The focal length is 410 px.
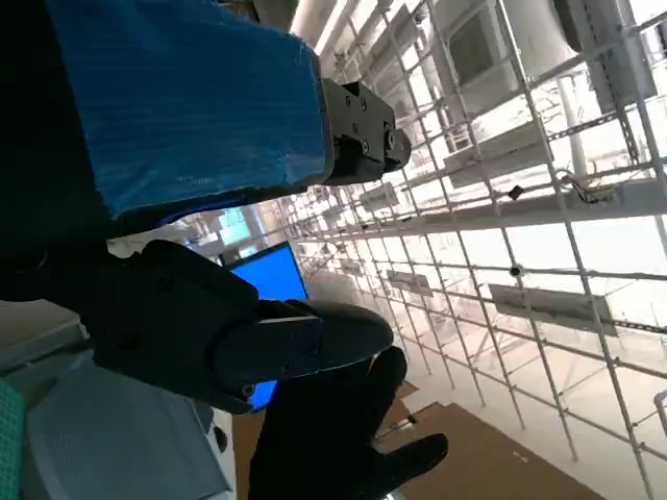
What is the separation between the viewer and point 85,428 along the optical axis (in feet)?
3.337

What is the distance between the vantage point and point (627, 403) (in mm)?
2673

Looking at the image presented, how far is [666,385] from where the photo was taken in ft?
8.093

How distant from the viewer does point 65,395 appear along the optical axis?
100.2cm

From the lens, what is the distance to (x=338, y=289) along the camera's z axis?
18.777ft

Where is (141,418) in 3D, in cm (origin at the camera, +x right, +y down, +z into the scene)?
(-50.1, 43.5, 106.3)

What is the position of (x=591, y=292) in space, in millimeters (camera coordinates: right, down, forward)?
(1784, 272, 2789)

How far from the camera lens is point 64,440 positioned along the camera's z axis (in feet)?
3.284

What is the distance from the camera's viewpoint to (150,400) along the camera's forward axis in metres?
1.072

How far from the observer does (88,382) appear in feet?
3.347

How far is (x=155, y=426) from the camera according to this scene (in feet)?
3.528

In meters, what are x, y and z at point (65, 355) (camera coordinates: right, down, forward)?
(-0.660, 0.255, 1.000)
